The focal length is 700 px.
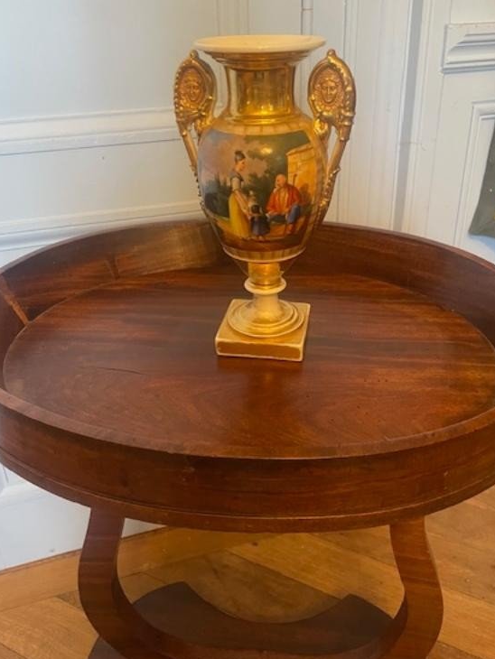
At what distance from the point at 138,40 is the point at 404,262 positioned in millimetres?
463

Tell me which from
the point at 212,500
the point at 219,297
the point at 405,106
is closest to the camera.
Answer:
the point at 212,500

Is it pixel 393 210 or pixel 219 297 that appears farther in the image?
pixel 393 210

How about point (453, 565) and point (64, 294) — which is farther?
point (453, 565)

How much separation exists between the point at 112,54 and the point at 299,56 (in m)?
0.39

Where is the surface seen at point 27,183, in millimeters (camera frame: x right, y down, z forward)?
(-306, -203, 981)

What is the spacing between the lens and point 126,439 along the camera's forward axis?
0.56 metres

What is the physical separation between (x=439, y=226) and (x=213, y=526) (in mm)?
770

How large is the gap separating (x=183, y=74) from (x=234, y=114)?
89 millimetres

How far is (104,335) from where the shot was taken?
2.60 feet

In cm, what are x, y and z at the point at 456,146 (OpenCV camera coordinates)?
(33, -29, 111)

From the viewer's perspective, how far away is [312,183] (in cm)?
67

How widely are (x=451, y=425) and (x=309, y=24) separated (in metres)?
0.66

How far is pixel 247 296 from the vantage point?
2.91 feet

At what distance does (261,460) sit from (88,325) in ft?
1.17

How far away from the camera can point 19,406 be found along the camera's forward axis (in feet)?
1.94

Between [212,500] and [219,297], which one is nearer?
[212,500]

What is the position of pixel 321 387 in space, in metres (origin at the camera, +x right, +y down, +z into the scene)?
(0.07, 0.06, 0.70)

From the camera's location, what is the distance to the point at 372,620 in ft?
3.52

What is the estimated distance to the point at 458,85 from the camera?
1070 mm

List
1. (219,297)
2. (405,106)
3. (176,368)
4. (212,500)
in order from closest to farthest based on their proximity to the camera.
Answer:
(212,500), (176,368), (219,297), (405,106)

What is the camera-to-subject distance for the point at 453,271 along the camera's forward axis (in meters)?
0.85

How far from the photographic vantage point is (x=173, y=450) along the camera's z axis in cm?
54
